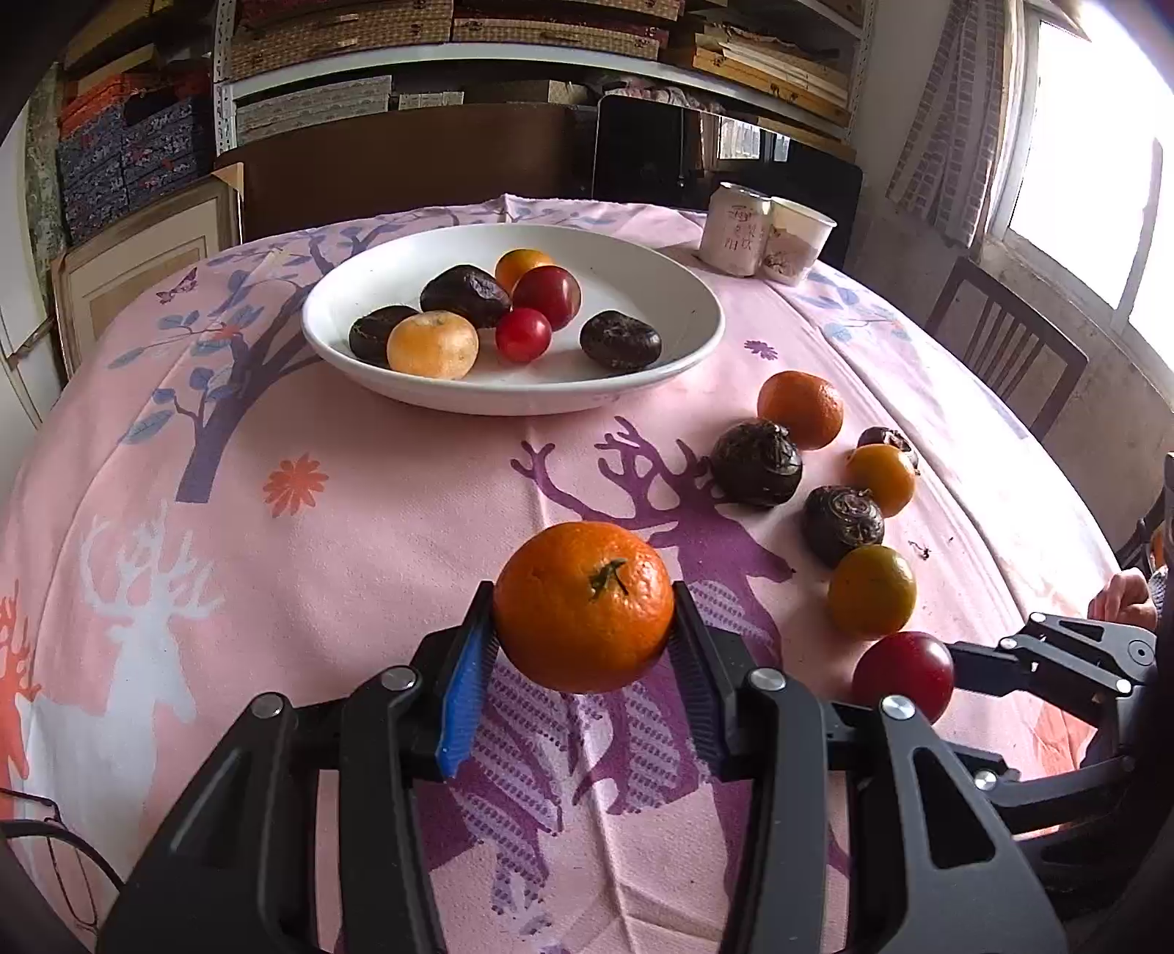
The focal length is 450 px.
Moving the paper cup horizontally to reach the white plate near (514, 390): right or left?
left
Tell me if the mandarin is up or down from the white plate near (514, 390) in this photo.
down
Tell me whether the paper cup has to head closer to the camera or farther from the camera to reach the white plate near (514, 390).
closer
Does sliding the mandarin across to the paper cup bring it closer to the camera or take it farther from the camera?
farther
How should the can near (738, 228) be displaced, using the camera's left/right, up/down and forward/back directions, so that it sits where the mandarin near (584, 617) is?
left by 15.0 cm, down by 27.2 cm and back by 27.2 cm
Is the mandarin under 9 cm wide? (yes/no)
yes
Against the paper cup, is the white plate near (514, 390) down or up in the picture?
down
